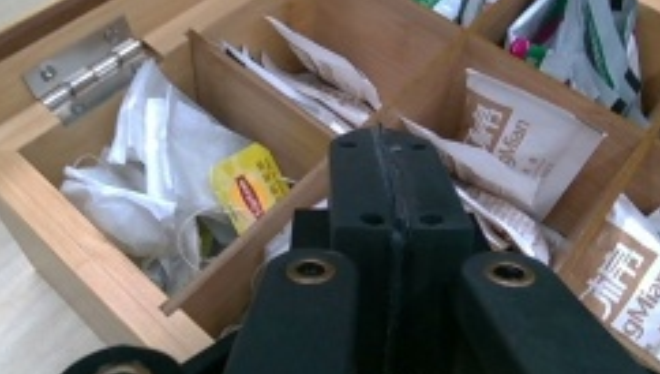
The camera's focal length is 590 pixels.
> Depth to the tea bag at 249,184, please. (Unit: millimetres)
186
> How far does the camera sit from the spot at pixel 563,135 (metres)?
0.201
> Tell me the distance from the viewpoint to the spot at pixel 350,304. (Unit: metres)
0.068
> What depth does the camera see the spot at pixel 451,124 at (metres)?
0.225
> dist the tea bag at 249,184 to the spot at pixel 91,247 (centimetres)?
5.1
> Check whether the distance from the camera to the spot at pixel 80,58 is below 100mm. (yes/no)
No
